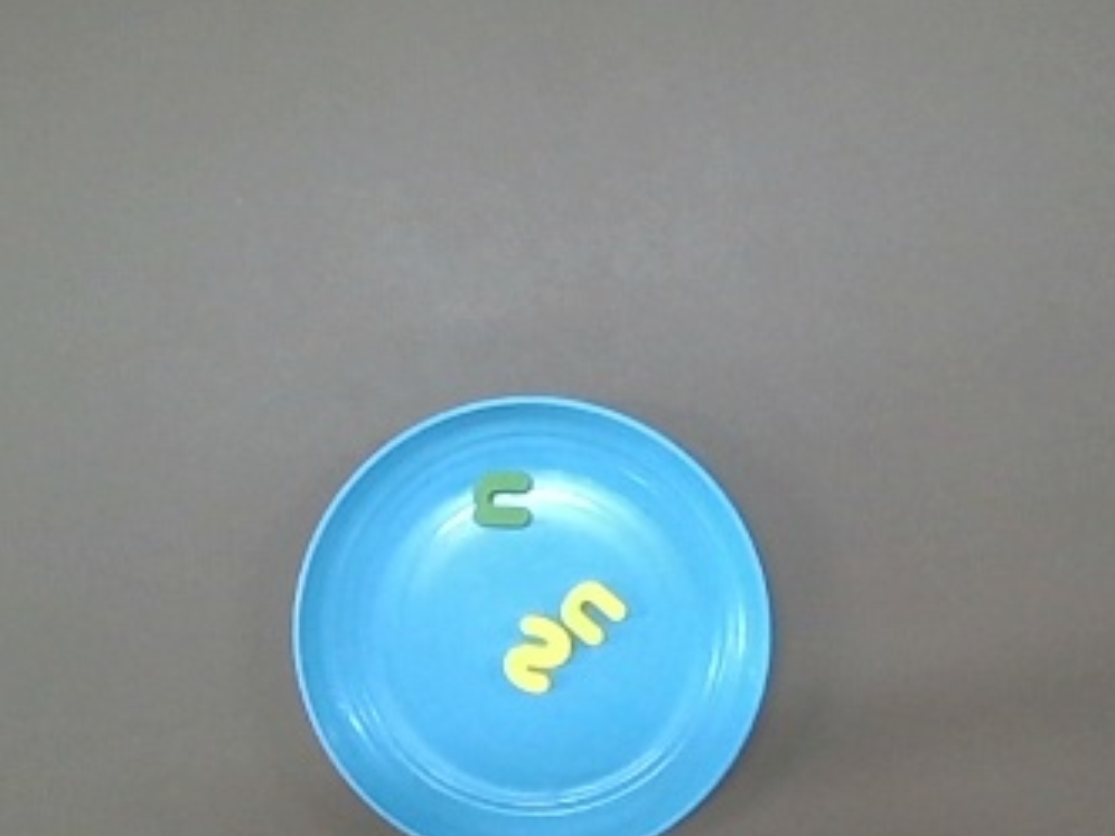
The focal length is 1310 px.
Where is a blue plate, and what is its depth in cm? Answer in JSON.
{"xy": [559, 767], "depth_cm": 56.0}
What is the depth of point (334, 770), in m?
0.568
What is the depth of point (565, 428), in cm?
53.9
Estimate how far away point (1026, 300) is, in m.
0.553
